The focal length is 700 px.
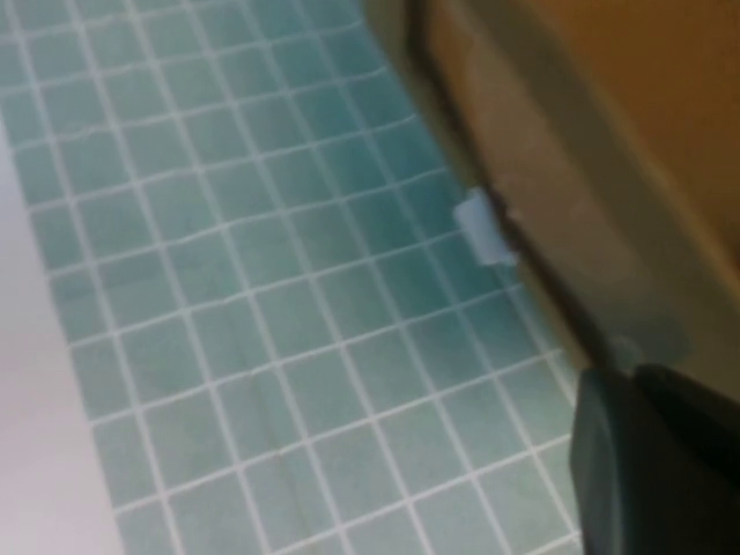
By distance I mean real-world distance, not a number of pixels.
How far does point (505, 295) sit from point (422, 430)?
10.9 centimetres

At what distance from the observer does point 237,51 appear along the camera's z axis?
50.8 centimetres

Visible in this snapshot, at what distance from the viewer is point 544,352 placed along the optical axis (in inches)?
17.24

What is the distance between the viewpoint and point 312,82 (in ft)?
1.664

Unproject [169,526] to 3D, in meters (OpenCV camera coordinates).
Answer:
(-0.096, 0.122, 0.355)

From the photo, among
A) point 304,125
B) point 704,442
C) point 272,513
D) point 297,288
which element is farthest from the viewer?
point 304,125

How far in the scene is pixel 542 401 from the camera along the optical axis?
42.2 cm

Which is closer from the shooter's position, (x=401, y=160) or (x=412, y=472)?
(x=412, y=472)

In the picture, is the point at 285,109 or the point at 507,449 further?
the point at 285,109

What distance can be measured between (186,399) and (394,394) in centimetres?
11.8

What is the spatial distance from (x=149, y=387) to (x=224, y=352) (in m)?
0.045

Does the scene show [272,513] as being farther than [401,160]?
No

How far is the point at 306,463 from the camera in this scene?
38.0 centimetres

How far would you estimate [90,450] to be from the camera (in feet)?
1.199

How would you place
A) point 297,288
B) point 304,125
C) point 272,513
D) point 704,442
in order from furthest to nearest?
point 304,125, point 297,288, point 272,513, point 704,442

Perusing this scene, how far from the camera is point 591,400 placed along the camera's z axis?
0.108 metres

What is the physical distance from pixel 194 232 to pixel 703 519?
396 millimetres

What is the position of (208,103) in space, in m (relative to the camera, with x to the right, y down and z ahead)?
(-0.105, -0.125, 0.482)

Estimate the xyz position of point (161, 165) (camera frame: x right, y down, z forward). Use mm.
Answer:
(-129, -77, 453)

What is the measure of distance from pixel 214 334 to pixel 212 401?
0.132 feet

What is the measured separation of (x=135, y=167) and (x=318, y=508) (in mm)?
242

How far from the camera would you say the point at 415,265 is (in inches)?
17.74

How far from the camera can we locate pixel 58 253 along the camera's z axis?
413 millimetres
